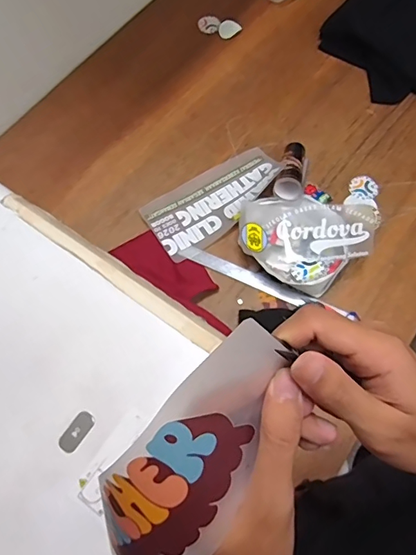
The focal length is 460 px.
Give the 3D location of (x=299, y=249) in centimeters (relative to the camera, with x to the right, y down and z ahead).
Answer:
(16.6, -5.1, 81.6)

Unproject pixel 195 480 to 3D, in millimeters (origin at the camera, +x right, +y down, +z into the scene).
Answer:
(-5, 91, 210)

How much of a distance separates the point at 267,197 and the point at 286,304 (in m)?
0.199

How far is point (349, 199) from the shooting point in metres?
0.867

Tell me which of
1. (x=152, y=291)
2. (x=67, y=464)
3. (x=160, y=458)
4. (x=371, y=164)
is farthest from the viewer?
(x=371, y=164)

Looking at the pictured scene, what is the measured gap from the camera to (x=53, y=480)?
55.8cm

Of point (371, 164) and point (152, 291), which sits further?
point (371, 164)

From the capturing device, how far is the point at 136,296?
0.642 metres

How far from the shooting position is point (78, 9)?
102.0cm

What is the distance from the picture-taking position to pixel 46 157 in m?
0.958

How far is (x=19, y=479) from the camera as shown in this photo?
1.846 feet

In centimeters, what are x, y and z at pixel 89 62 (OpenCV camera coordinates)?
(-27.8, -50.6, 106.6)

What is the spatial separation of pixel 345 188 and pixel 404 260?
0.183 m

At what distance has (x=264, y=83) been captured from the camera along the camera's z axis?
974mm

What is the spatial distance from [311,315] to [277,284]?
0.576 metres

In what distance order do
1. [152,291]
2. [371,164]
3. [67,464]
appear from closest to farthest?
[67,464] → [152,291] → [371,164]

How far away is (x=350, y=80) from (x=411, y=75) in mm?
132

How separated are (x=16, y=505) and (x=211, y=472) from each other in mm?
439

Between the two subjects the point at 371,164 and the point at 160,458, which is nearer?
the point at 160,458

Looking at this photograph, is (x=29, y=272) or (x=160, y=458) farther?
(x=29, y=272)

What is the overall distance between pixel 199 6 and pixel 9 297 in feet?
2.844

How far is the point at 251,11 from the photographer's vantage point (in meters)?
1.078

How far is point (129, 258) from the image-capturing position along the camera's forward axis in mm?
848
